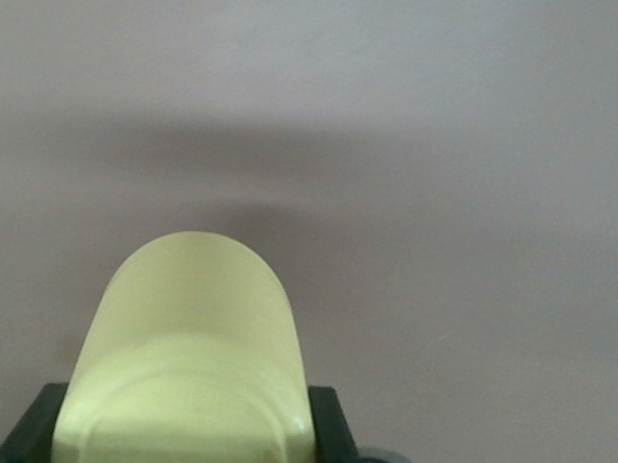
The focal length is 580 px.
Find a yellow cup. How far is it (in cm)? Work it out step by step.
Position in the image: (183, 439)
Endpoints: (66, 395), (306, 395)
Apparent size = 306 − 66 = 240 px
Physical size ≈ 5.3 cm
Distance = focal length × physical size / apparent size = 580 × 5.3 / 240 = 12.8 cm
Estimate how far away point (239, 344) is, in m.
0.13
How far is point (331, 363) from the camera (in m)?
0.38
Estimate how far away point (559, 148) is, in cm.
34.0
